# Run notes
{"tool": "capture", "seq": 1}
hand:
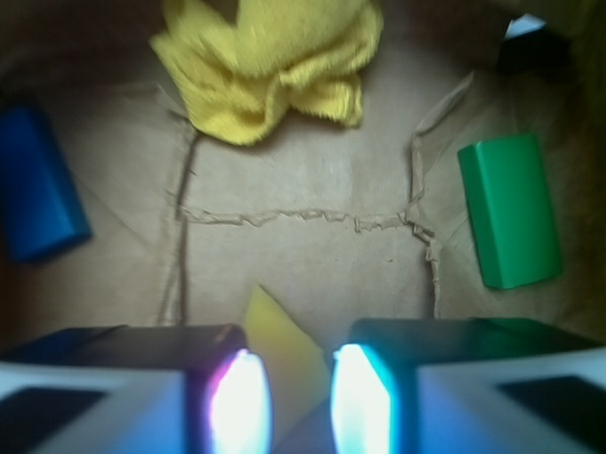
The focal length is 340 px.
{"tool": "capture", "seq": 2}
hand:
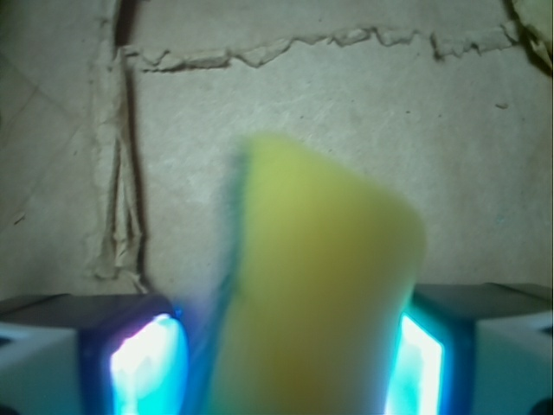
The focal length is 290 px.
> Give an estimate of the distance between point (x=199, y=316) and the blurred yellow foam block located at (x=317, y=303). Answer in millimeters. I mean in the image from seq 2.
The distance is about 26 mm.
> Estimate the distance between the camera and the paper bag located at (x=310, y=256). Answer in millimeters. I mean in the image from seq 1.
Approximately 149 mm.
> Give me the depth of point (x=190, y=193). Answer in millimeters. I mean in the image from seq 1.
Point (x=190, y=193) sits about 146 mm away.
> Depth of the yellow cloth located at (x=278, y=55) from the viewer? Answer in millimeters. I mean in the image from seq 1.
Roughly 113 mm.
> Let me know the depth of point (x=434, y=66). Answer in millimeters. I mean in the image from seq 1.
I'd say 154 mm.
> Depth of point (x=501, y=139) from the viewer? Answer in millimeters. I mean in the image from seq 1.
The camera is 142 mm from point (x=501, y=139).
